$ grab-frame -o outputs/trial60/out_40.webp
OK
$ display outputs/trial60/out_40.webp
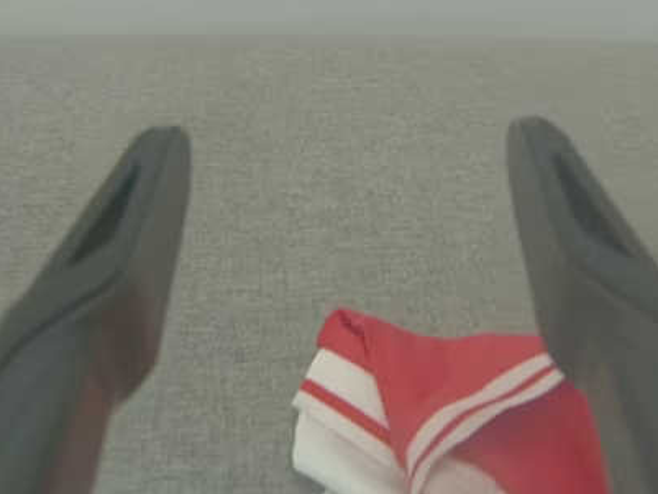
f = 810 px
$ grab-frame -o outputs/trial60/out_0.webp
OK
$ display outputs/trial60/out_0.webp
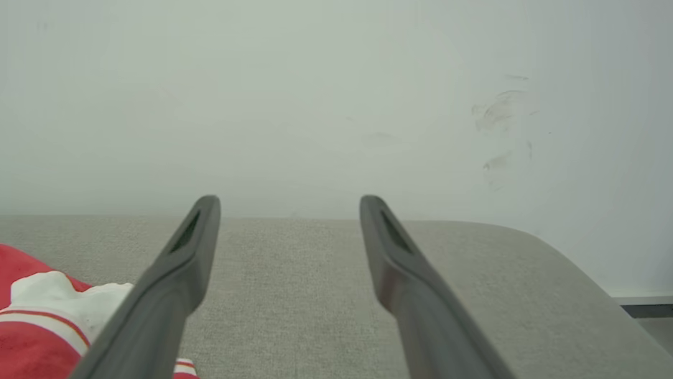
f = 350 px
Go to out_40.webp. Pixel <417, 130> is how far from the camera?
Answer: 347 millimeters
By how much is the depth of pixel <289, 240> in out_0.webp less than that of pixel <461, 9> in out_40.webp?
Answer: 183 millimeters
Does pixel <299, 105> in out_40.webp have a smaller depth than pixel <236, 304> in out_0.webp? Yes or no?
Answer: no
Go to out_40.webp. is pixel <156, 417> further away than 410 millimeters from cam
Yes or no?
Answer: no
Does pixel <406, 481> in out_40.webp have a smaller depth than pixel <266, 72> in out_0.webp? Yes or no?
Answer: yes
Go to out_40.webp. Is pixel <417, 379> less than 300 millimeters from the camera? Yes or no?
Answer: yes
